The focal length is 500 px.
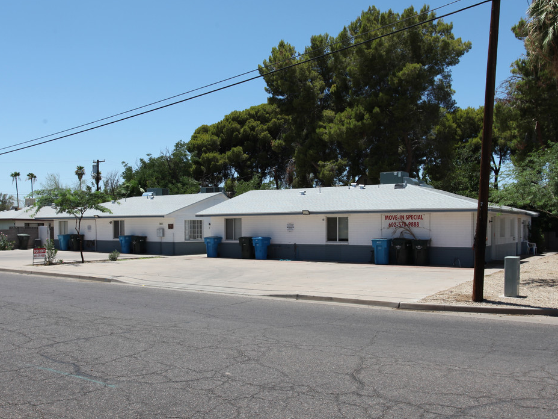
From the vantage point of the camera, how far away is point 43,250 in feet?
80.6

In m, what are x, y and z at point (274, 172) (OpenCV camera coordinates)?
(-0.45, -3.73, 50.31)

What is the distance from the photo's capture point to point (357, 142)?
3614 cm

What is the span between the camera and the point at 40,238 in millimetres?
41966

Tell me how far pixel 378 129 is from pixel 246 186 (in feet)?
43.1

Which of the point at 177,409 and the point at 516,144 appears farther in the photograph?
the point at 516,144

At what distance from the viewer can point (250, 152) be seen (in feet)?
161

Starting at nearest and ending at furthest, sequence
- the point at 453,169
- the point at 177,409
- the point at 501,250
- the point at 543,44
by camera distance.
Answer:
the point at 177,409 → the point at 543,44 → the point at 501,250 → the point at 453,169

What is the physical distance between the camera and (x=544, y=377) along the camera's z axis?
5886 millimetres

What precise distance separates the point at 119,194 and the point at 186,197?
15908 mm

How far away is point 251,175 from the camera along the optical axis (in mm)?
48925

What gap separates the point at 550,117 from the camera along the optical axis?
2804 cm

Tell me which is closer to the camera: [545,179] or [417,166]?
[545,179]

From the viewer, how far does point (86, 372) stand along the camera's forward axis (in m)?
6.20

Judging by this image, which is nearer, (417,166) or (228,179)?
(417,166)

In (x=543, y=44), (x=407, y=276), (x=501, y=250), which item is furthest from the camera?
(x=501, y=250)

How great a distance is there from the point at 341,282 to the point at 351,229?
836cm

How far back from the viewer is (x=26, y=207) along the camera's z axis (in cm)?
5095

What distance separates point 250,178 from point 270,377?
43334mm

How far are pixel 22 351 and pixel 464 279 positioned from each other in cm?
1278

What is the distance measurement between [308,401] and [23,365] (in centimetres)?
388

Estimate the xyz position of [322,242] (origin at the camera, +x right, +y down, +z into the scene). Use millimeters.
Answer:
(2122, 1622, 24298)

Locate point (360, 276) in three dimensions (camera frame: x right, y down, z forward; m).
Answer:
(2.75, 2.26, 16.87)
